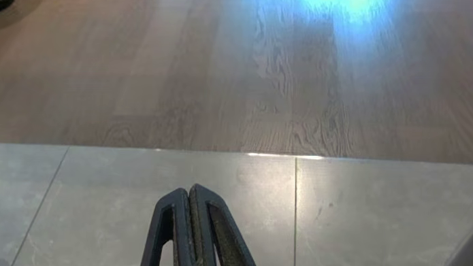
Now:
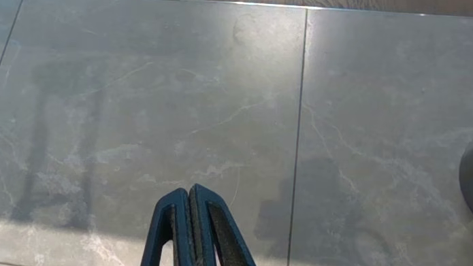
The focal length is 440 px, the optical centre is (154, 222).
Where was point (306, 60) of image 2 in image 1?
[298, 195]
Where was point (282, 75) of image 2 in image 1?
[279, 206]
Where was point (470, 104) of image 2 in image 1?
[442, 227]
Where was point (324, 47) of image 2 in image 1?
[312, 185]
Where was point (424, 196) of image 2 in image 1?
out of view
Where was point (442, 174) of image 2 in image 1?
out of view
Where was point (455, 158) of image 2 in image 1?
out of view
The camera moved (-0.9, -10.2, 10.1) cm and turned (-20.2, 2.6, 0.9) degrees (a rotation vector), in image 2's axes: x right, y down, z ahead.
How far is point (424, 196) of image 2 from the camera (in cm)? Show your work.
Match in image 1: out of view, so can't triangulate
Estimated depth ≈ 71.1 cm
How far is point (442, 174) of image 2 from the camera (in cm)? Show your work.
Match in image 1: out of view, so can't triangulate
Estimated depth ≈ 72.0 cm
